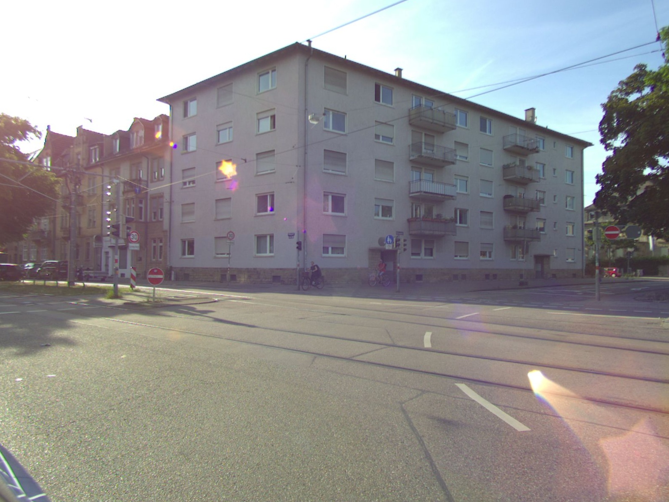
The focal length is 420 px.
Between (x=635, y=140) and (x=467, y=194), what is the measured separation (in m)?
18.0

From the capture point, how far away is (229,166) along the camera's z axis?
106 feet

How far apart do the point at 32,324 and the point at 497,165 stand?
128 feet

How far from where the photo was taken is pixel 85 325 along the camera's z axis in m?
9.59

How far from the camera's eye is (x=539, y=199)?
41.7 metres

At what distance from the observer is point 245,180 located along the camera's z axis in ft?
102

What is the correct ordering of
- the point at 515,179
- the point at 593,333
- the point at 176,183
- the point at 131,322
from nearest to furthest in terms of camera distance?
the point at 593,333
the point at 131,322
the point at 176,183
the point at 515,179

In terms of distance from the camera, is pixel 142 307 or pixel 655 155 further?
pixel 655 155

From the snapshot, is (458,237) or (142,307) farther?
(458,237)

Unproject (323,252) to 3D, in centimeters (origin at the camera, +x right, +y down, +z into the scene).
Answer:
(-72, 12, 2969)

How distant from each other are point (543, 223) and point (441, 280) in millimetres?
17380

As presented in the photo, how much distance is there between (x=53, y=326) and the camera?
9.41 metres

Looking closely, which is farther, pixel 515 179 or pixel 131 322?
pixel 515 179

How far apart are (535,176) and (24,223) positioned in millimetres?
43556

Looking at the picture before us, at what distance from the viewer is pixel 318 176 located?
95.3 feet

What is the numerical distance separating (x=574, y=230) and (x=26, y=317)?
51.4 m

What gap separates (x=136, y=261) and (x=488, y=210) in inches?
1315

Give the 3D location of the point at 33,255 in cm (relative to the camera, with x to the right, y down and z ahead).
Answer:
(-3891, 59, 5487)

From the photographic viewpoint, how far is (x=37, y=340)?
776 cm

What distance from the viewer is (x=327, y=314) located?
38.9 ft

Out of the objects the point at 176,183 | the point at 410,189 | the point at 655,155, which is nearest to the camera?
the point at 655,155

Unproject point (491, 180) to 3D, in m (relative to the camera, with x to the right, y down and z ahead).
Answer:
(14.80, -6.41, 39.67)

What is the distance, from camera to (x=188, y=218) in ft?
116
